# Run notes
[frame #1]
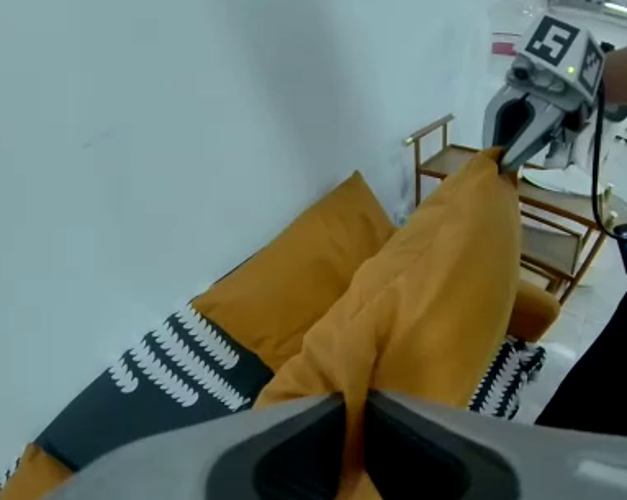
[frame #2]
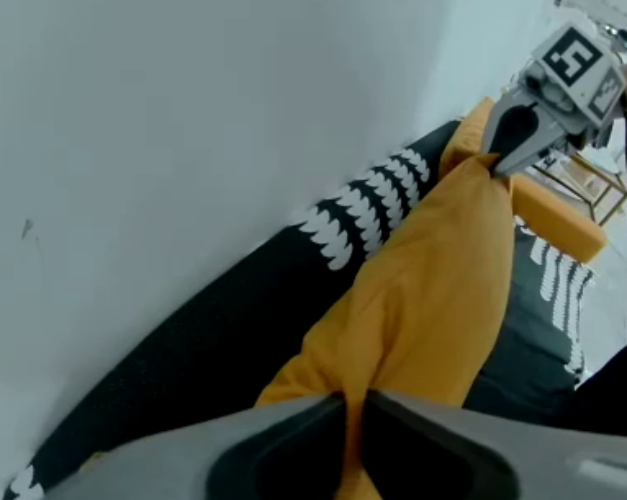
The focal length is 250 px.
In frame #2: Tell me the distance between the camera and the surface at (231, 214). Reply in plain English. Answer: Estimated at 23.6 cm.
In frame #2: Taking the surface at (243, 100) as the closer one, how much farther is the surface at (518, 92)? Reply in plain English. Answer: Around 3.5 cm deeper.
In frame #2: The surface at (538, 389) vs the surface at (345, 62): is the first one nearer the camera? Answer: no
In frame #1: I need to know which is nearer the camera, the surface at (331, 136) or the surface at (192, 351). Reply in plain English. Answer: The closer one is the surface at (192, 351).
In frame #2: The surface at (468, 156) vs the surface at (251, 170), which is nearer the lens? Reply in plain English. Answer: The surface at (251, 170) is the nearer one.
